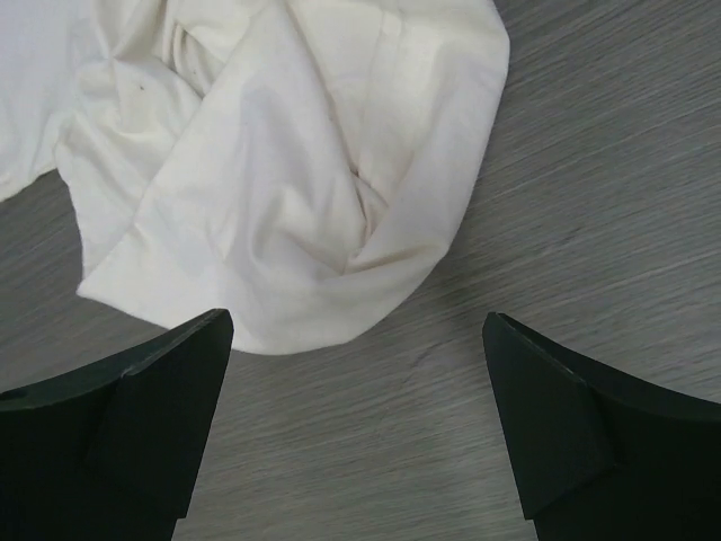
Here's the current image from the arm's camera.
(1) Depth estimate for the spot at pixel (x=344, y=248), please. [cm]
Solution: Roughly 23.2 cm
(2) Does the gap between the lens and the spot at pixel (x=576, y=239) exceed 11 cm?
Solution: Yes
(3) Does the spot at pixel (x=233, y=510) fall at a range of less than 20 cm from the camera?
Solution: No
